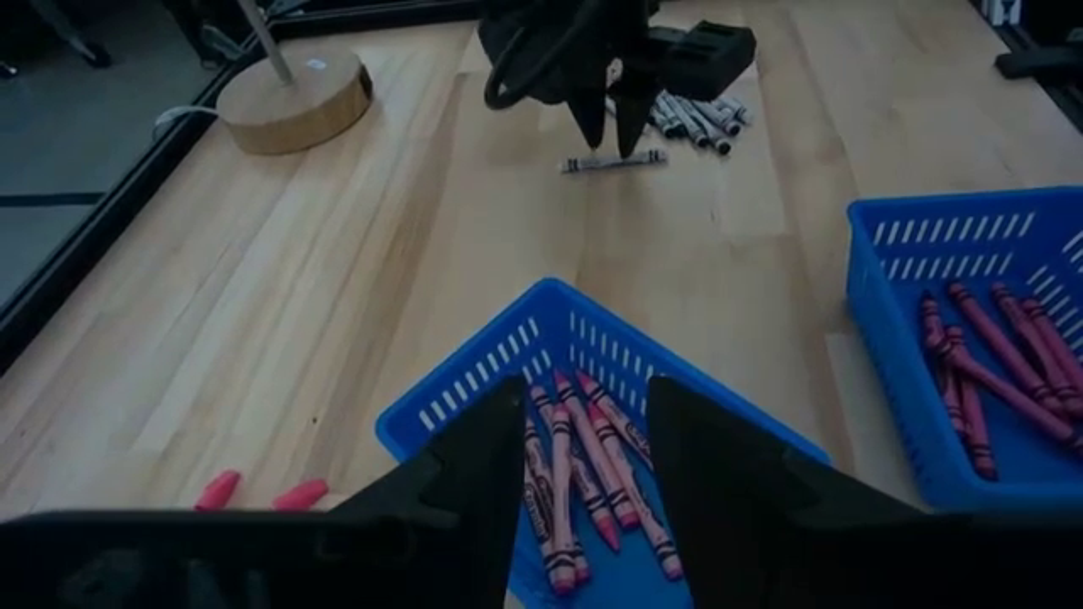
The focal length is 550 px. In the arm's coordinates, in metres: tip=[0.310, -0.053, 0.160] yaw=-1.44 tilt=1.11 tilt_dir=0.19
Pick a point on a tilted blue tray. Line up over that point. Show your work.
Tilted blue tray: at (491, 366)
Where the gripper would land: below the image
Gap right in the image ≈ -0.051 m
Gap up in the image ≈ 0.103 m
Image right, in the arm's axes = (cos(yaw), sin(yaw)) = (cos(-1.44), sin(-1.44)) = (0.130, -0.991)
Image up, in the arm's axes = (-sin(yaw), cos(yaw)) = (0.991, 0.130)
Move = gap right · image right + gap up · image up = -0.051 · (0.130, -0.991) + 0.103 · (0.991, 0.130) = (0.095, 0.064) m
Goal = tip + move = (0.310, -0.053) + (0.095, 0.064) = (0.405, 0.011) m
Distance to move = √(0.095² + 0.064²) = 0.115 m
Lined up to begin with (within 0.02 m)? 0.115 ≥ 0.02, so no
